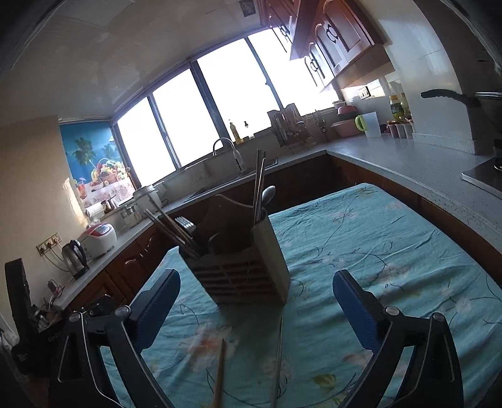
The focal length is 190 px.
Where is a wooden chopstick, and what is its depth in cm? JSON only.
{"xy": [219, 373], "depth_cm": 19.5}
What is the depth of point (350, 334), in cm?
18.5
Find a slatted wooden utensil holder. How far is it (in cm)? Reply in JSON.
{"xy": [241, 273], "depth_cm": 28.0}
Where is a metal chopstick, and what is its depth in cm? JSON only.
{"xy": [277, 360], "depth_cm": 19.3}
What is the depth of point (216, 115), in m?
1.832
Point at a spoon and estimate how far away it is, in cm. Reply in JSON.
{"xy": [268, 195], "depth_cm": 28.7}
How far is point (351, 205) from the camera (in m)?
0.479
